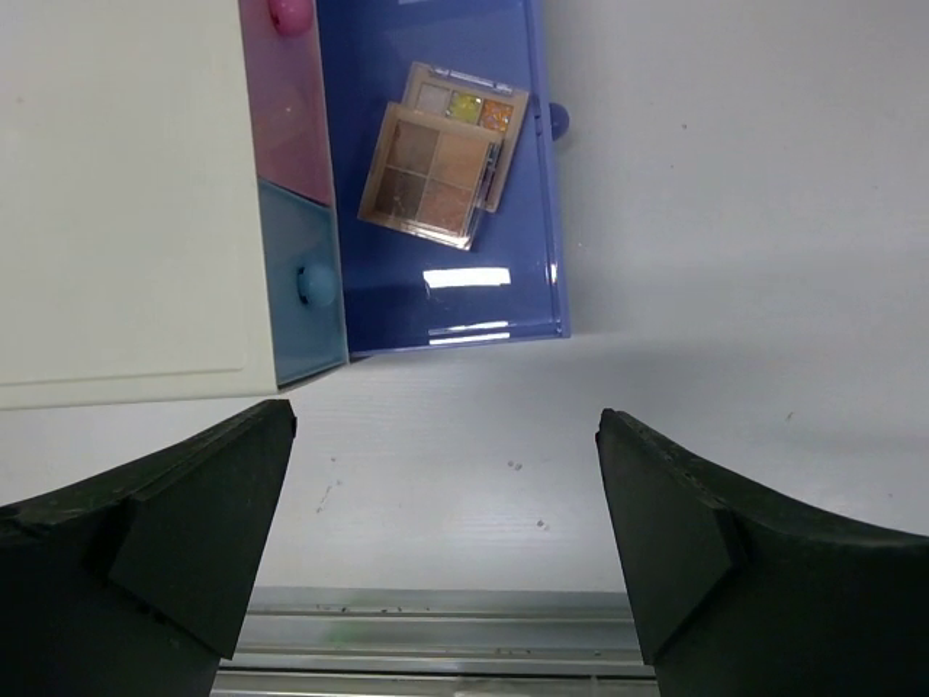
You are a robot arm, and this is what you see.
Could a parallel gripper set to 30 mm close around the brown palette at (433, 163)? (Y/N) N.
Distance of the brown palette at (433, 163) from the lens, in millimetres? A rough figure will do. About 320 mm.
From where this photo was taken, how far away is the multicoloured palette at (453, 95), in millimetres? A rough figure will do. About 330 mm.
